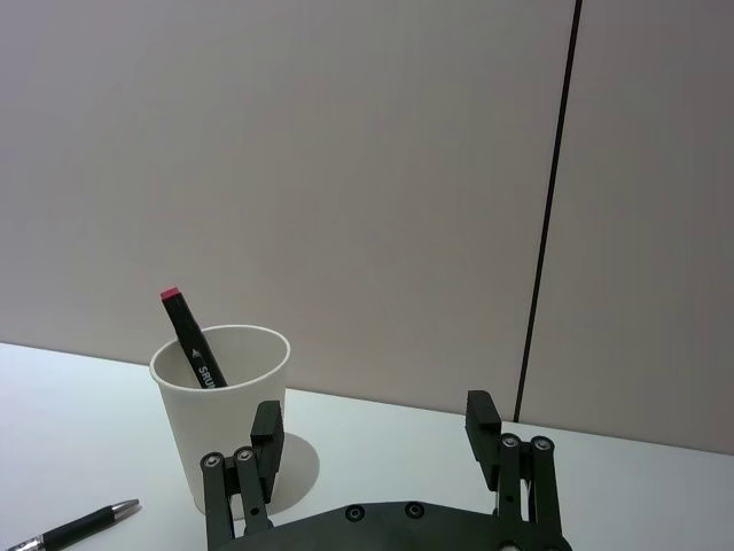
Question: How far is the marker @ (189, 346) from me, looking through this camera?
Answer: Maybe 314 mm.

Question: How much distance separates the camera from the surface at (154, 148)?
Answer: Somewhere near 417 mm.

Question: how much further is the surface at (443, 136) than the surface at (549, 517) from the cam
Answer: 227 mm, approximately.

